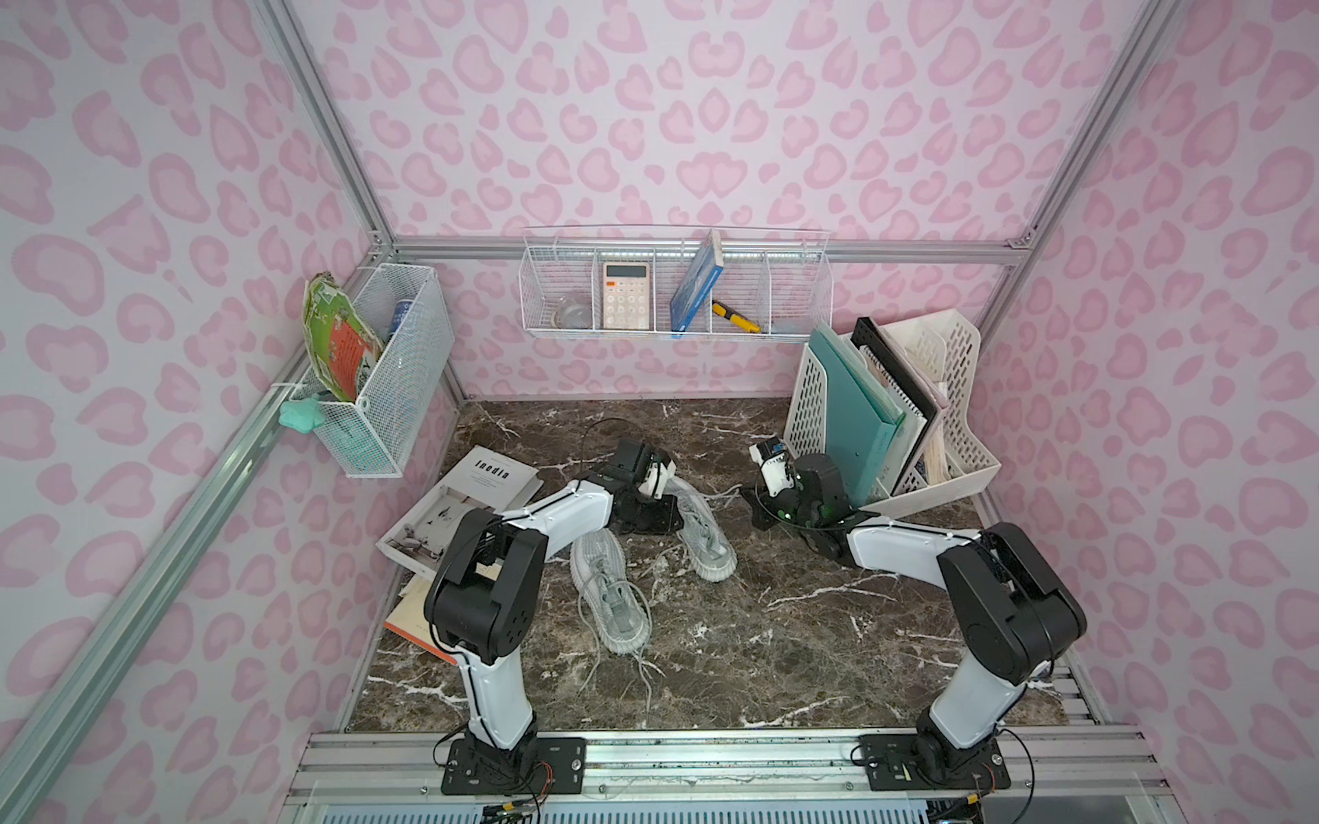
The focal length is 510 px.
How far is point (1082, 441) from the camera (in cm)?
89.1
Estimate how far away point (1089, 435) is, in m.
0.886
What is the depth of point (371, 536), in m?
0.941
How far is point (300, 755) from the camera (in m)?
0.763
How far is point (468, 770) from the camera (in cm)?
74.2
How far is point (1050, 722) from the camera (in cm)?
78.6
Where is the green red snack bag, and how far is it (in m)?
(341, 345), 0.766 m
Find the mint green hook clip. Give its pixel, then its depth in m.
(303, 415), 0.639 m
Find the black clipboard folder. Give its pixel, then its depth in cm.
(867, 334), 91.0 cm
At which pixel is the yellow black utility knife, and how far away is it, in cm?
(741, 320), 99.2 cm
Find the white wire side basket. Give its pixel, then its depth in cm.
(376, 435), 74.5 cm
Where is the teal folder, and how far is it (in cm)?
(865, 418), 78.5 cm
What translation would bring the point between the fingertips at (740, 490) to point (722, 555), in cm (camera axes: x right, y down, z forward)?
-3.7, 11.2, -3.1
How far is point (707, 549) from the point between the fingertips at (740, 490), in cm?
12.5
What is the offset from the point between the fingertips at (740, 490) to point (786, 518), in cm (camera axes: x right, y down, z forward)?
5.9, 3.3, -11.6
